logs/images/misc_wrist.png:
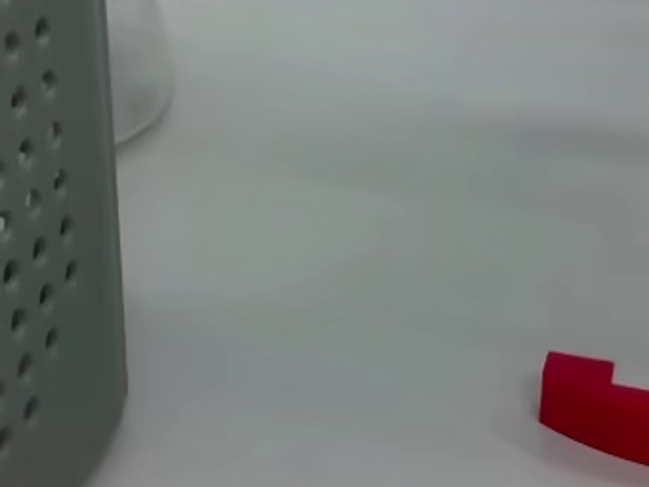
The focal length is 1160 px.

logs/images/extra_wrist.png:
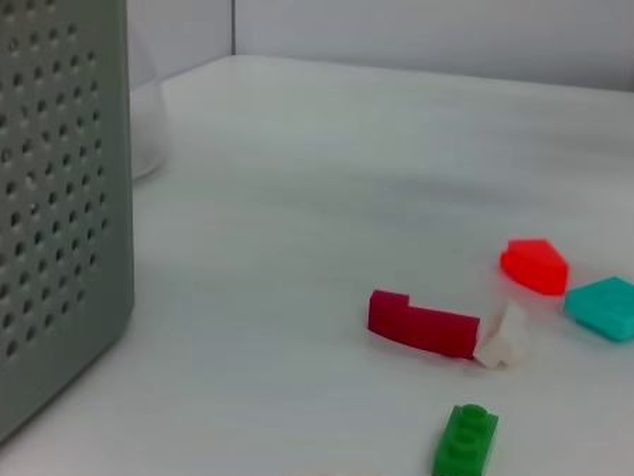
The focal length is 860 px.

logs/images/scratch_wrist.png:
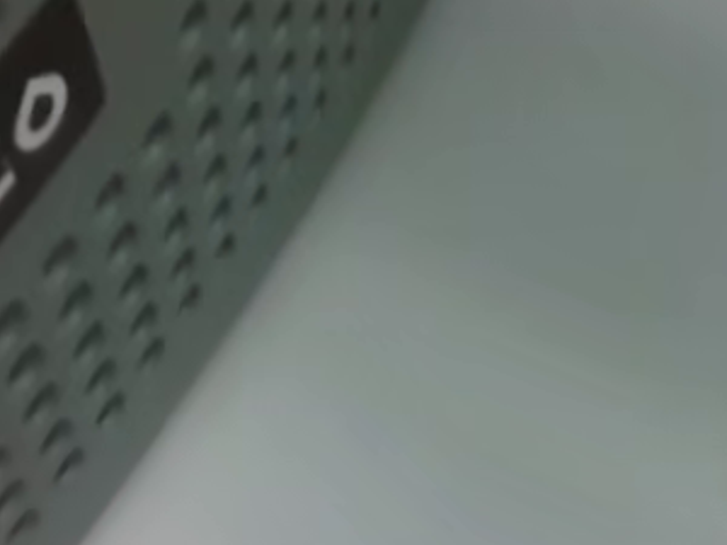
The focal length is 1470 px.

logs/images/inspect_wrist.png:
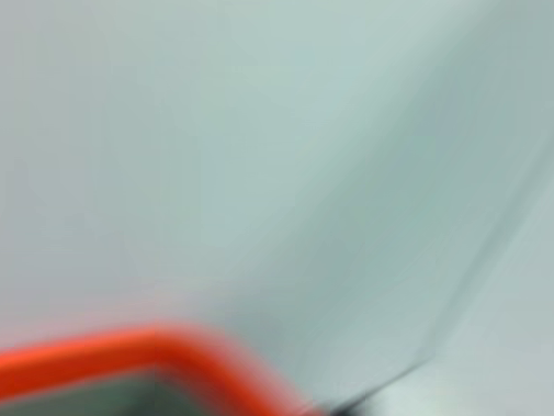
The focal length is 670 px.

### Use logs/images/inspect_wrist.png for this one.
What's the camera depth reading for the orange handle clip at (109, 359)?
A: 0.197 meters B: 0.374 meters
B

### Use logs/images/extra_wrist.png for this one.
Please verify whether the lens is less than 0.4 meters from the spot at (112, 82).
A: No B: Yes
B

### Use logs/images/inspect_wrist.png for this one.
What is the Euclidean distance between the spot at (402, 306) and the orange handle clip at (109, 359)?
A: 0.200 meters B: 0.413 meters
B

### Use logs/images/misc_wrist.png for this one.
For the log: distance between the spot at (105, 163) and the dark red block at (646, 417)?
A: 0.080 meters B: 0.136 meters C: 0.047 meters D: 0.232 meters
B

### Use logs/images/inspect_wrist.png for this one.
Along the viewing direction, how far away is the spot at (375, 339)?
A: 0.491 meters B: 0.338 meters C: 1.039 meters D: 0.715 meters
D

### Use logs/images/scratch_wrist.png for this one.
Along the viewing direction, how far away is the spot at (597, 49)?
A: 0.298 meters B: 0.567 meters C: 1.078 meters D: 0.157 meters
A

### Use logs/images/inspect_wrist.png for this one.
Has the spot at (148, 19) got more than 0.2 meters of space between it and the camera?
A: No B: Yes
B

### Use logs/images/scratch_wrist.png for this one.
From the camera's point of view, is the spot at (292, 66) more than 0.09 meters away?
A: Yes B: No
A

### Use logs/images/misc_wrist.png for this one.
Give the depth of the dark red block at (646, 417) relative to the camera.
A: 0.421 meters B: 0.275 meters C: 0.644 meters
B

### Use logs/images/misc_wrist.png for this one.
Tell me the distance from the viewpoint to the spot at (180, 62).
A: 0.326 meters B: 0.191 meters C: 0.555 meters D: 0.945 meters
C

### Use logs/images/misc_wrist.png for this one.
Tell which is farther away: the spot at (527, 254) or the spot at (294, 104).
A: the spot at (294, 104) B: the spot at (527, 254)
A

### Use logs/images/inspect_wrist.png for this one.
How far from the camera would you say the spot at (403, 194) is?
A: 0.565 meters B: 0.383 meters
A

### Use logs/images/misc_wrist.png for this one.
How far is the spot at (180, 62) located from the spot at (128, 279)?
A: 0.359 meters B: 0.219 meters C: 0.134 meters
B

